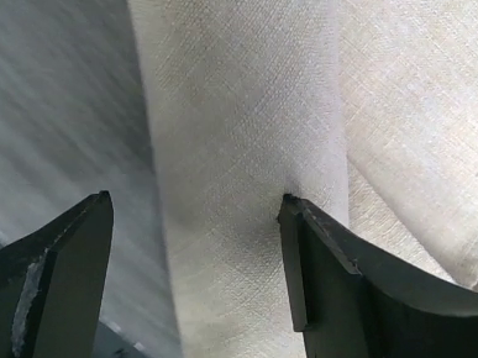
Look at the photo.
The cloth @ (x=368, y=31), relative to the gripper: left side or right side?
right
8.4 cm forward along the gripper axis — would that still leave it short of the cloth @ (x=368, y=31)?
no
